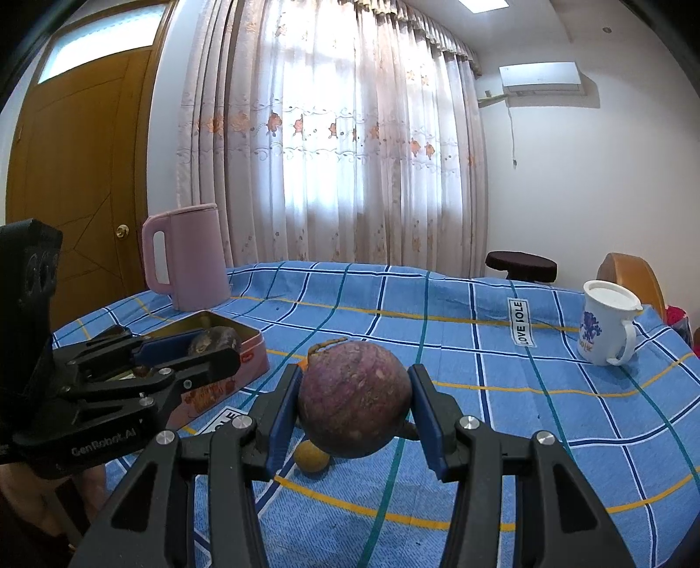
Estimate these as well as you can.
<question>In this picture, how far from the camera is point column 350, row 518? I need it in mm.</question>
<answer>Roughly 132 mm.</answer>
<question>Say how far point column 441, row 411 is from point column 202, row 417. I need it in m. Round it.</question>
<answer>My estimate is 0.24 m.</answer>
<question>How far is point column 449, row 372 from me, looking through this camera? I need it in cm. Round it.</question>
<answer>Around 28 cm.</answer>
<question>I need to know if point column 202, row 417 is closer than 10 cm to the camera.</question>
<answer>no</answer>
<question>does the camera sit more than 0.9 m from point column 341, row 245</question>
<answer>yes</answer>
